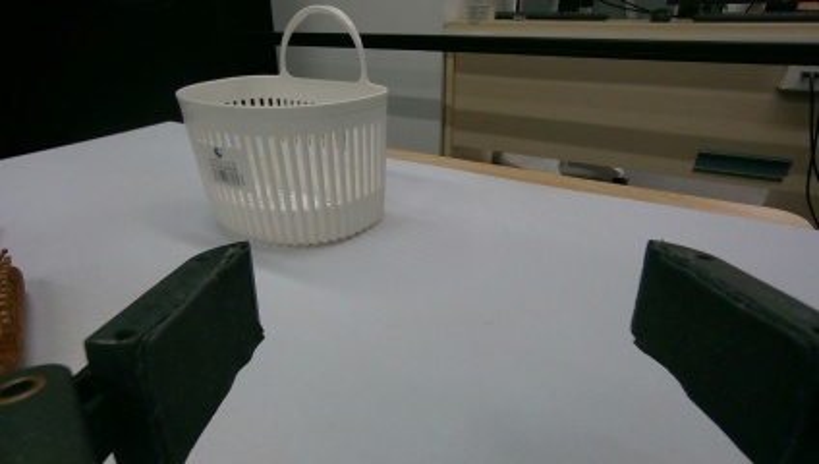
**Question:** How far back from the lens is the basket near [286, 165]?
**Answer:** 269 millimeters.

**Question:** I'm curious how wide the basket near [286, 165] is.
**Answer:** 147 millimeters.

